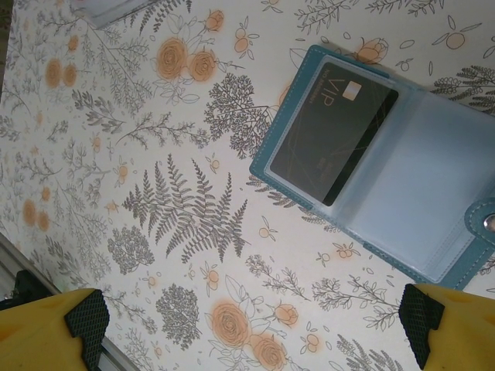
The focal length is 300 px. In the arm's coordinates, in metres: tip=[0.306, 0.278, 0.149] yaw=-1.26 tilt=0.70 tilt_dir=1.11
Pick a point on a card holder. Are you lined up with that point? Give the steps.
Card holder: at (433, 194)
Where the gripper would land if it went straight down: (350, 239)
Offset right in the picture ≈ 0.051 m
Offset up in the picture ≈ 0.031 m
Picture right, in the arm's axes = (cos(yaw), sin(yaw)) = (cos(-1.26), sin(-1.26)) = (0.306, -0.952)
Picture up, in the arm's axes = (-sin(yaw), cos(yaw)) = (0.952, 0.306)
Move = offset right × picture right + offset up × picture up = 0.051 × (0.306, -0.952) + 0.031 × (0.952, 0.306) = (0.045, -0.039) m
New position = tip + move = (0.306, 0.278) + (0.045, -0.039) = (0.351, 0.239) m
Length of the move = √(0.045² + (-0.039)²) = 0.060 m
Lined up (within 0.02 m)? 0.060 ≥ 0.02, so no
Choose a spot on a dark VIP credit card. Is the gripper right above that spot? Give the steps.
Dark VIP credit card: at (332, 131)
Where the gripper would land if it went straight down: (350, 239)
Offset right in the picture ≈ -0.007 m
Offset up in the picture ≈ 0.074 m
Picture right, in the arm's axes = (cos(yaw), sin(yaw)) = (cos(-1.26), sin(-1.26)) = (0.306, -0.952)
Picture up, in the arm's axes = (-sin(yaw), cos(yaw)) = (0.952, 0.306)
Move = offset right × picture right + offset up × picture up = -0.007 × (0.306, -0.952) + 0.074 × (0.952, 0.306) = (0.068, 0.029) m
New position = tip + move = (0.306, 0.278) + (0.068, 0.029) = (0.374, 0.307) m
Length of the move = √(0.068² + 0.029²) = 0.074 m
Lined up (within 0.02 m)? 0.074 ≥ 0.02, so no
